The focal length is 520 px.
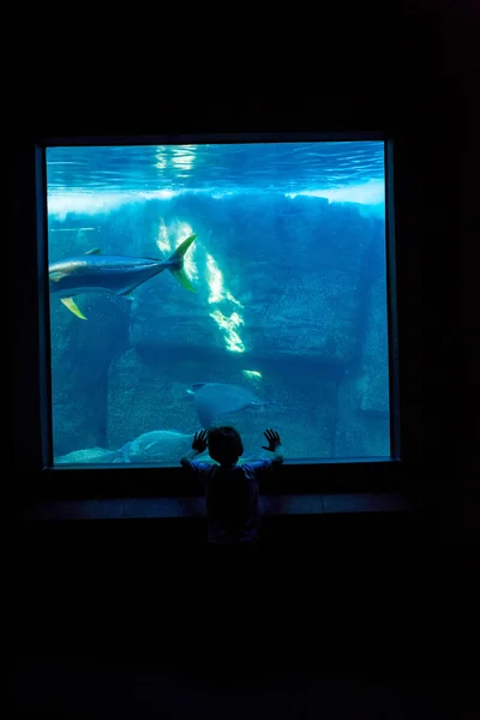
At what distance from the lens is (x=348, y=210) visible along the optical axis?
54.3 feet

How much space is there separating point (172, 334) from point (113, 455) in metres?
5.35

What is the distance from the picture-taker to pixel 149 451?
8672 millimetres

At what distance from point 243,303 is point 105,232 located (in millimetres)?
5236

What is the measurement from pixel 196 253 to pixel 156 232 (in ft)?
5.55

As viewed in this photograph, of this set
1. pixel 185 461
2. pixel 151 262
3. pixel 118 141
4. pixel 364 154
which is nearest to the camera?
pixel 185 461

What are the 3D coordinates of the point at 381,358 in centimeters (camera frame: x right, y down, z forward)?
(406, -5, 1505)

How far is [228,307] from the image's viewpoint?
14711 mm

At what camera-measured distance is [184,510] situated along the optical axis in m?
3.15

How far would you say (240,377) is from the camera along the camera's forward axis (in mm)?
14055

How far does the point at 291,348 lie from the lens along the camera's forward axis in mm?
14961

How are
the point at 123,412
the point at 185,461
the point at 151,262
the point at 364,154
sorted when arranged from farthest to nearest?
the point at 123,412
the point at 364,154
the point at 151,262
the point at 185,461

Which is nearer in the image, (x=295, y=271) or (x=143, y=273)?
(x=143, y=273)

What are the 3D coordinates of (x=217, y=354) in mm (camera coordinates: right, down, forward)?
(-601, -146, 14164)

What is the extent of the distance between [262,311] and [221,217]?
434cm

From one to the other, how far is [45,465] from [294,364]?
11896mm

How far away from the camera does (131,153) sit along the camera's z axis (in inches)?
381

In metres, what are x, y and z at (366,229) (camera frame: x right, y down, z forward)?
(4.33, -4.45, 17.89)

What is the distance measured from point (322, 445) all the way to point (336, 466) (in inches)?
462

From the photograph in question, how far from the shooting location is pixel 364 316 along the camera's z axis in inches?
667

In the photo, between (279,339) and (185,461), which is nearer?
(185,461)

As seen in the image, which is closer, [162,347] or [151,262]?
[151,262]

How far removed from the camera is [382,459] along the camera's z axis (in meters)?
3.42
